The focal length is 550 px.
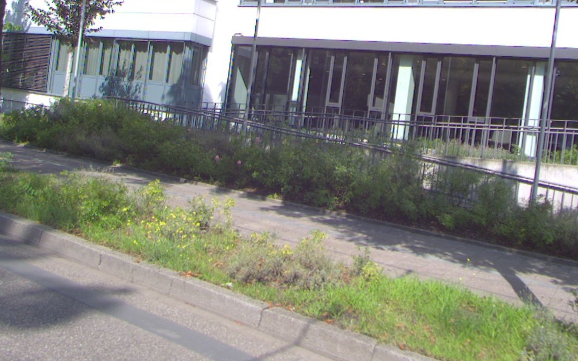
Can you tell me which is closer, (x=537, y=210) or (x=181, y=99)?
(x=537, y=210)

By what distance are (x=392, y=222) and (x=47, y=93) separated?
67.6 feet

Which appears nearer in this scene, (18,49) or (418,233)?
(418,233)

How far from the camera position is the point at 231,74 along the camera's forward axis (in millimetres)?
21420

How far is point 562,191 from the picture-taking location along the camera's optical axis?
442 inches

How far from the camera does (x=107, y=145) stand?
13338 millimetres

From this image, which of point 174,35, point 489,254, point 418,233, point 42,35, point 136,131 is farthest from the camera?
point 42,35

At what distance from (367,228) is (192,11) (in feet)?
45.7

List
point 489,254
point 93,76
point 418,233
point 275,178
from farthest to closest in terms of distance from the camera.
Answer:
point 93,76 → point 275,178 → point 418,233 → point 489,254

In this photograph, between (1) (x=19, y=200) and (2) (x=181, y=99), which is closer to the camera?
(1) (x=19, y=200)

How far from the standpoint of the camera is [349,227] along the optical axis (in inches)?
343

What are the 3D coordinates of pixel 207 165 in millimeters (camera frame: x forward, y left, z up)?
(11572, 1694, 302)

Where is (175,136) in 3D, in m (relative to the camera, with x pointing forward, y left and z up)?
(13.28, 2.70, 1.03)

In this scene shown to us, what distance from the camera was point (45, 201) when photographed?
22.9 ft

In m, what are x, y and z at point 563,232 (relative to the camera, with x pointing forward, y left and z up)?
(7.93, -4.01, -0.73)

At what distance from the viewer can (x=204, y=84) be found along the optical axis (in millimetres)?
21272

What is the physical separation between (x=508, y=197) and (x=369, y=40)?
10.2m

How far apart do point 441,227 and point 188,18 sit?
14405 millimetres

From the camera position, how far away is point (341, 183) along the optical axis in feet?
33.4

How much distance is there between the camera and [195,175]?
468 inches

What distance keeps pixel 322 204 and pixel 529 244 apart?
3536mm

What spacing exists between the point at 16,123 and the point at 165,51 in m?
7.39

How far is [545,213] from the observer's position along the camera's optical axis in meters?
8.70
